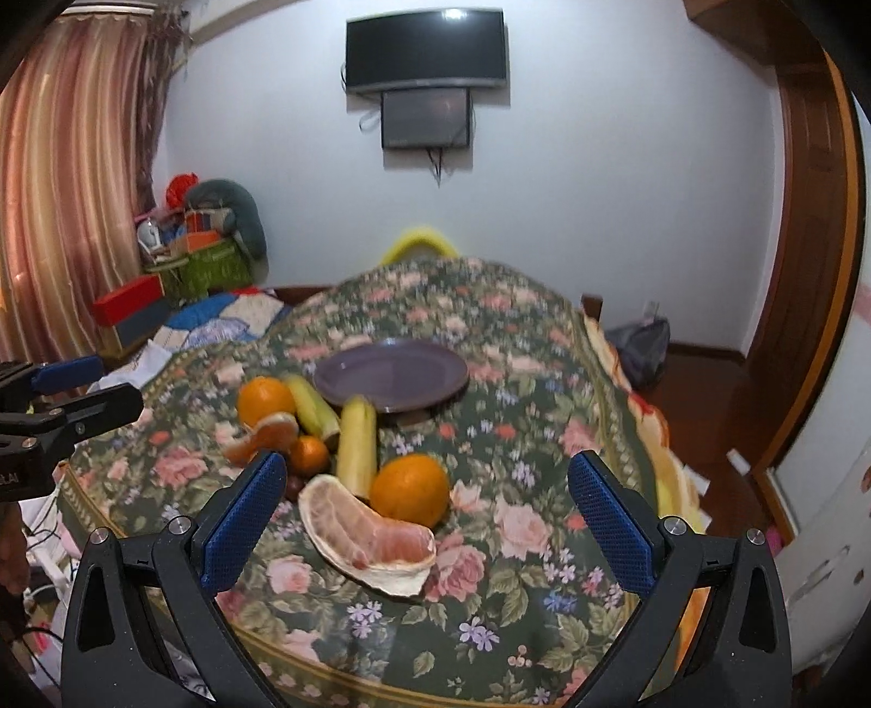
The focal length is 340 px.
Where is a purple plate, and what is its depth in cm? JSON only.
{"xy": [400, 374], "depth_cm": 43.5}
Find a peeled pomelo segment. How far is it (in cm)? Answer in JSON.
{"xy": [276, 431], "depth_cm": 26.5}
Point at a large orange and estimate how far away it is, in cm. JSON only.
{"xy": [264, 396], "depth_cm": 31.0}
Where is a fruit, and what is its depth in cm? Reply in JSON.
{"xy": [385, 554], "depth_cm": 19.1}
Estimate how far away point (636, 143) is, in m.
1.109
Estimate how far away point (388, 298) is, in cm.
69.3
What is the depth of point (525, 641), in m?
0.161
